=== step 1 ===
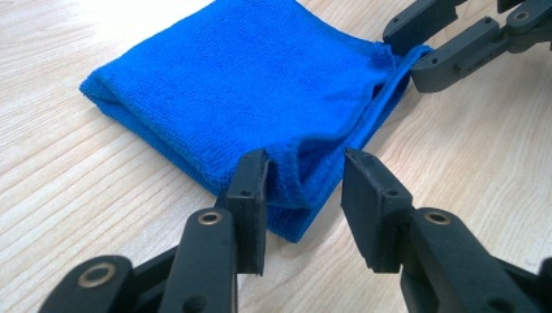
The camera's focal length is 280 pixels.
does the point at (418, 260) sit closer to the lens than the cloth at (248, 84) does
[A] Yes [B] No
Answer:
[A]
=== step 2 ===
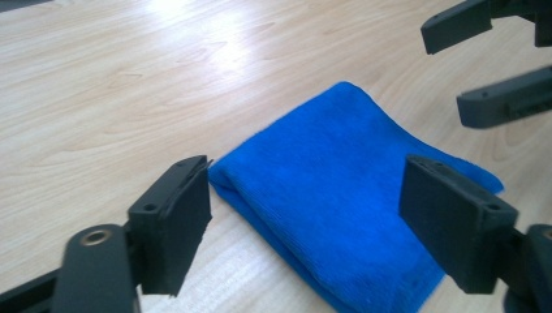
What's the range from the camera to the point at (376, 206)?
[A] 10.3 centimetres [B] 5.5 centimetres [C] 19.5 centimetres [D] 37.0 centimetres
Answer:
[C]
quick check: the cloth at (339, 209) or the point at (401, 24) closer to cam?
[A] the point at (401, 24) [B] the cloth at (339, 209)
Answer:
[B]
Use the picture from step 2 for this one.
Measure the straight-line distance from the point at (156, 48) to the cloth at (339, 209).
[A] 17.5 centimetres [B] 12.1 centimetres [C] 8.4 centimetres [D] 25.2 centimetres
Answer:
[D]
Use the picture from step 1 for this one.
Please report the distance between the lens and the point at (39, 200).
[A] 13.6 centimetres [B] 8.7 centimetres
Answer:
[A]
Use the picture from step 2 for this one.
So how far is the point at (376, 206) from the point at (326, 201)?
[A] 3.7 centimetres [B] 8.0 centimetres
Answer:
[A]
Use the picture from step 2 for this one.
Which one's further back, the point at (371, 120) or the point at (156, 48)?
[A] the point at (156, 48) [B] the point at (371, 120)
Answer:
[A]
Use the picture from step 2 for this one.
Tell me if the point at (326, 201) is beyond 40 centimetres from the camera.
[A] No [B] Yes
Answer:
[A]
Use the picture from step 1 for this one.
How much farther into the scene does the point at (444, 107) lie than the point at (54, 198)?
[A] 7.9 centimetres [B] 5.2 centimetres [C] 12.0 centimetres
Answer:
[B]
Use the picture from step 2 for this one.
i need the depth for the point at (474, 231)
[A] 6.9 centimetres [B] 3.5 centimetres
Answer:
[A]
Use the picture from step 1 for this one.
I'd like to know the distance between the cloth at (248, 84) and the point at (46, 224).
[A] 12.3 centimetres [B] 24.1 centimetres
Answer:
[A]
